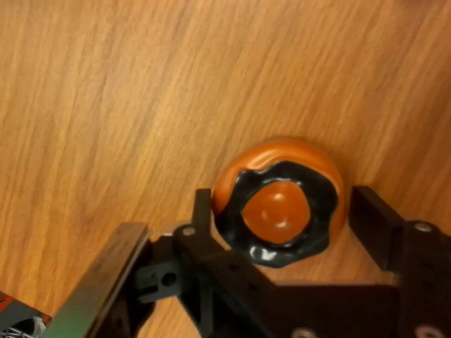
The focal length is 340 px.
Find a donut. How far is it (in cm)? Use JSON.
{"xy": [276, 211], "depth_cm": 14.9}
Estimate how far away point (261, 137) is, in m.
0.171
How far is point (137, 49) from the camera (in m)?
0.174
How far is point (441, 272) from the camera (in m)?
0.093
